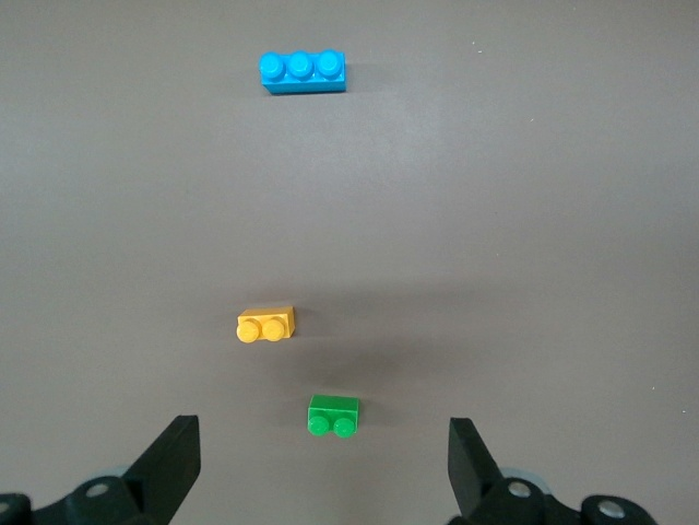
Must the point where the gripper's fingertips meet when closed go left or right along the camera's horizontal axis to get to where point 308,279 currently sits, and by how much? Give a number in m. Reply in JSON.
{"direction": "left", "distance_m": 0.047}

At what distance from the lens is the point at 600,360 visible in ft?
1.81

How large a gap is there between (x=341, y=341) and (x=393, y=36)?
381 mm

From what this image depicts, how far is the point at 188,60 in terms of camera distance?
50.8 cm

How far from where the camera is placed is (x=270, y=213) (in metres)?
0.54

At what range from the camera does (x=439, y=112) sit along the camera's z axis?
0.51 metres

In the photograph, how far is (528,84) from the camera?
498mm

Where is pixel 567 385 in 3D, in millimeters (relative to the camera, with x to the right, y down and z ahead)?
(286, 157, 560)

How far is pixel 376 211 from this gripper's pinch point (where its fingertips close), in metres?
0.39

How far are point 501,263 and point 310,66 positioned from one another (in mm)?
328

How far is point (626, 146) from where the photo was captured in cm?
50.5

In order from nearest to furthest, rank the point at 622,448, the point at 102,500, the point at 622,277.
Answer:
the point at 102,500
the point at 622,277
the point at 622,448

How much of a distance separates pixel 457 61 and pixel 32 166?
0.55m

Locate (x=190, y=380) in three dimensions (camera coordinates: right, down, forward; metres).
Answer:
(-0.223, 0.155, 0.580)

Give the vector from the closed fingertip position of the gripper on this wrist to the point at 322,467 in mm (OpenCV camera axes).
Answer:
(-32, 220, 430)

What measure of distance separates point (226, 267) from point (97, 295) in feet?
0.60

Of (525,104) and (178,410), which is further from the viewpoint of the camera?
(178,410)

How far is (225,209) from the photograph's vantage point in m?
0.54

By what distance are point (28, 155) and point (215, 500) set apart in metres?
0.53

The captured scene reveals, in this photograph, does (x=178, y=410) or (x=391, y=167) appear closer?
(x=391, y=167)

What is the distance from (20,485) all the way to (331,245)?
581 mm

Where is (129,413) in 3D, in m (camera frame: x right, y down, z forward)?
(-0.315, 0.207, 0.592)

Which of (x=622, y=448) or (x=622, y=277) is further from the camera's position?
(x=622, y=448)

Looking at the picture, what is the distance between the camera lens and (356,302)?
552 millimetres

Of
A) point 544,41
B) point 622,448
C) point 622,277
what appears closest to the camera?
point 544,41

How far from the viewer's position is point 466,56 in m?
0.49

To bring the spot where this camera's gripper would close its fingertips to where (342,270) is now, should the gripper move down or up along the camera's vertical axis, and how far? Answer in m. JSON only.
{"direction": "up", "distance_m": 0.058}
